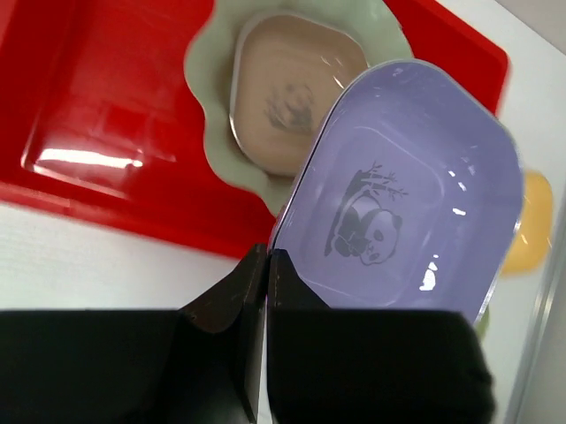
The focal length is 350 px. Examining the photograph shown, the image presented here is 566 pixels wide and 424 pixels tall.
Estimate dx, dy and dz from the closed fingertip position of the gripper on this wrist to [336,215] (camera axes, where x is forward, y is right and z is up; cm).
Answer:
(3.6, 3.5, 1.7)

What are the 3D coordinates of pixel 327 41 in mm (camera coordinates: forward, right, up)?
(335, 43, 169)

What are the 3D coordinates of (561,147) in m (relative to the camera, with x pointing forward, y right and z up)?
(0.542, 0.439, 0.106)

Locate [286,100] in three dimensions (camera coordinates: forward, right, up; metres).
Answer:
(0.344, 0.004, 0.114)

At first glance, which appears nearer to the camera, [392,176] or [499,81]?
[392,176]

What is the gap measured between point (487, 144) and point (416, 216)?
0.180 feet

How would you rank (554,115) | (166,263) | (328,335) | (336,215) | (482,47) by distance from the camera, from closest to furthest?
1. (328,335)
2. (336,215)
3. (166,263)
4. (482,47)
5. (554,115)

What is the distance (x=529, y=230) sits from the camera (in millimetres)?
508

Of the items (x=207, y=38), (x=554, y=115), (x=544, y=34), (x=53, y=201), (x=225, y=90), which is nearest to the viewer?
(x=53, y=201)

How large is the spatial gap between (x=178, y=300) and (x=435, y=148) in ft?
0.872

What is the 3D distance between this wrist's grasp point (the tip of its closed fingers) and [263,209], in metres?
0.213

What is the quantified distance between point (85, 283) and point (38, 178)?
97 mm

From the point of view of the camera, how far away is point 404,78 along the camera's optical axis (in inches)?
6.54

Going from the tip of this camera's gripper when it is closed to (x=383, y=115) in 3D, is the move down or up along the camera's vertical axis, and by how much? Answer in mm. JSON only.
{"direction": "up", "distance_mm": 69}

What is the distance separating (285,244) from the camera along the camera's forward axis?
176 mm

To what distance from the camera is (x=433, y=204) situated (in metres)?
0.210

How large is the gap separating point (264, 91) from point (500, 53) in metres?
0.259

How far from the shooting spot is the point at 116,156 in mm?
305

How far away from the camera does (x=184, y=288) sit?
0.340m

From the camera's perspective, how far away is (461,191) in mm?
210

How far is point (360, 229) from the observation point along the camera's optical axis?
19.4 centimetres

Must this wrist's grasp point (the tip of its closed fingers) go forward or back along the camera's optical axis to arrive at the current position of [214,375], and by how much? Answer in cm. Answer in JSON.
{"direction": "back", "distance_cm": 9.3}

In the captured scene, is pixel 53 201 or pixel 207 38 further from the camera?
pixel 207 38

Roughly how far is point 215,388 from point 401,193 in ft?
0.550

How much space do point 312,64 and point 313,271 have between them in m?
0.245

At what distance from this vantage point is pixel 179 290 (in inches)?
13.31

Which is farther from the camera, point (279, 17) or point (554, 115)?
point (554, 115)
